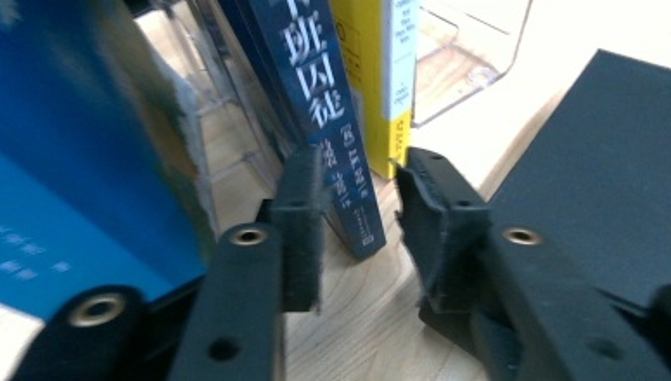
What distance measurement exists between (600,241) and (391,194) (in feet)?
0.293

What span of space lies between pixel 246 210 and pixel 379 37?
0.106m

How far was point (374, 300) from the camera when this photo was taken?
0.158 m

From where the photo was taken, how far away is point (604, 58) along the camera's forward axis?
0.173 m

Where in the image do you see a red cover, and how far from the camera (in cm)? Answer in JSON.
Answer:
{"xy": [317, 77], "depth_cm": 10.6}

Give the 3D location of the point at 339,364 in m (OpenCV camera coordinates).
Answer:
(0.002, 0.067, 0.144)

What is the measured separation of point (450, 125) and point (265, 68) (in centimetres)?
13.4

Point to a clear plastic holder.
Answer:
(474,52)

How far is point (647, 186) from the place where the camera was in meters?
0.132

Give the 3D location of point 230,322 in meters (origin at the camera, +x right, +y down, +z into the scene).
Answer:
(-0.015, 0.019, 0.054)

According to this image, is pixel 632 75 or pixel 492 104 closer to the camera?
pixel 632 75

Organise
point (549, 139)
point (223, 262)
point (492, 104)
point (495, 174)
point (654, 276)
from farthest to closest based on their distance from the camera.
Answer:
1. point (492, 104)
2. point (495, 174)
3. point (549, 139)
4. point (654, 276)
5. point (223, 262)

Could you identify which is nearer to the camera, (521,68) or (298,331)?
(298,331)

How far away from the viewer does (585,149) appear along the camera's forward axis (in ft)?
0.475

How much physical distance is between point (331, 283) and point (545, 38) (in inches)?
8.56

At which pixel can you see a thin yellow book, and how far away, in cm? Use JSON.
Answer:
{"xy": [372, 70], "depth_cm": 14.7}

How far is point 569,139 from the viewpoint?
14.9 centimetres

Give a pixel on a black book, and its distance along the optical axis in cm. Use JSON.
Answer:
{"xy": [602, 179], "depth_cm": 13.6}

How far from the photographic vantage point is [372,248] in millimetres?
166

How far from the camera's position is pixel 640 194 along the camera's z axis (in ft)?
0.428

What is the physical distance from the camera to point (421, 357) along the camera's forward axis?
0.142m

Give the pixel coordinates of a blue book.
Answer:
(59, 154)
